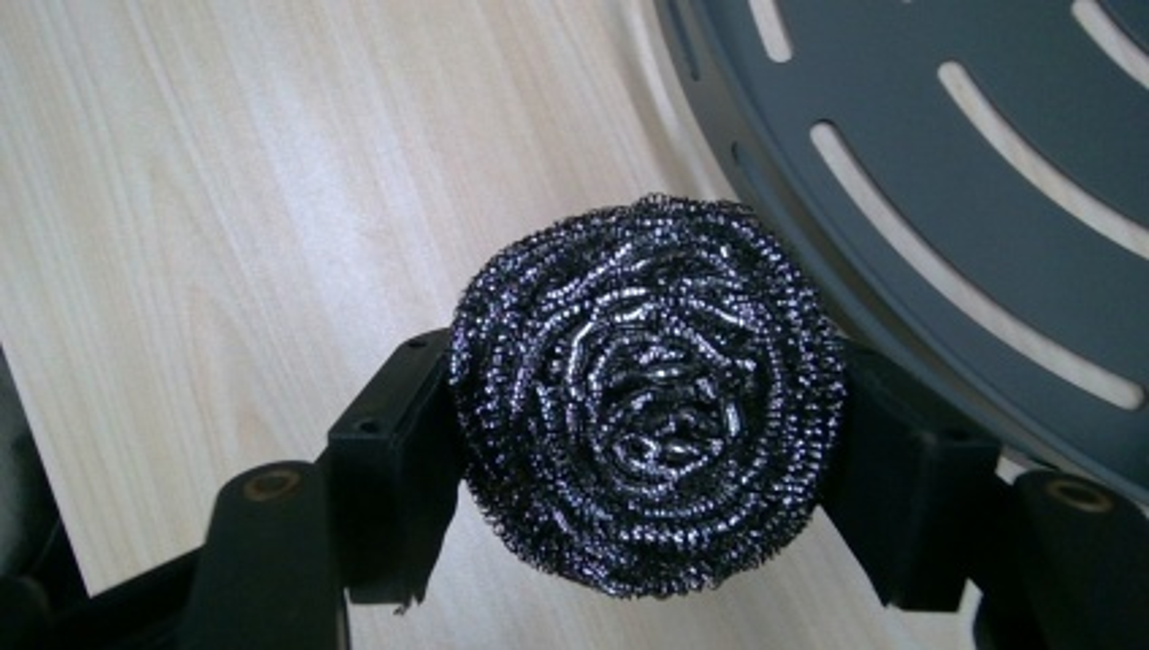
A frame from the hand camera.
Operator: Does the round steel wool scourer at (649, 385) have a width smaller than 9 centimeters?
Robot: yes
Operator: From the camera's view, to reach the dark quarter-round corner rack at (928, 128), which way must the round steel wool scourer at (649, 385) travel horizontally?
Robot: right
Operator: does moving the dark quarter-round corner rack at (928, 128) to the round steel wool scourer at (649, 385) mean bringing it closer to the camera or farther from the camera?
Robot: closer
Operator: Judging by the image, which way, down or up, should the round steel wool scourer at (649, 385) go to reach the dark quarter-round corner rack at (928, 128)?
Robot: up
